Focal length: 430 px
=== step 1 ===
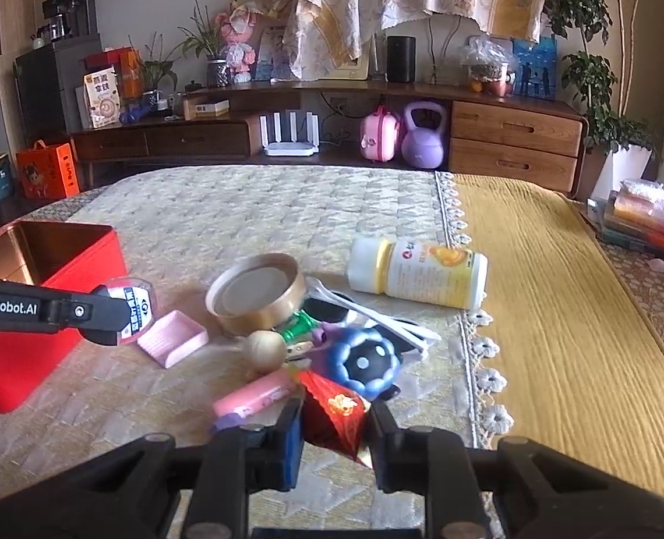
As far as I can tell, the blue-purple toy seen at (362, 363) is 232 mm from the camera.
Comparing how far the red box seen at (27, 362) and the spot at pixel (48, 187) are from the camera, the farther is the spot at pixel (48, 187).
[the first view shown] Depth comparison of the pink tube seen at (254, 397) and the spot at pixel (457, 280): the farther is the spot at pixel (457, 280).
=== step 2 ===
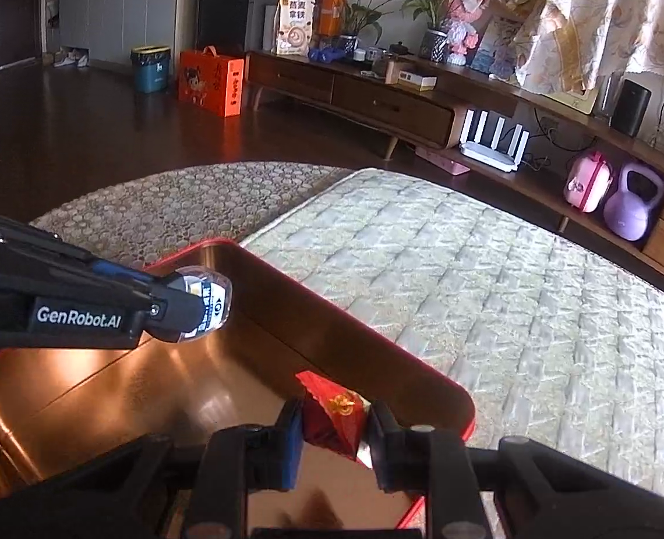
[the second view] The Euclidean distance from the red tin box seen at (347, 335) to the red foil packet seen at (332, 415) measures 105 mm.
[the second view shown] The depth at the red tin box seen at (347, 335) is 222 mm.
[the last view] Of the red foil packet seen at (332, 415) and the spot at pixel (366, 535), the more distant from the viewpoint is the red foil packet seen at (332, 415).
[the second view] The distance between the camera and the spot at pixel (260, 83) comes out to 2075 mm.
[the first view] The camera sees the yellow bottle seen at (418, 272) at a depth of 324 mm.
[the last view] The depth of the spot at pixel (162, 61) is 2386 mm.
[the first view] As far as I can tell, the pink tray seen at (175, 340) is 314 mm from the camera.
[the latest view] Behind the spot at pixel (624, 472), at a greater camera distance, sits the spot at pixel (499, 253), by 187 mm.
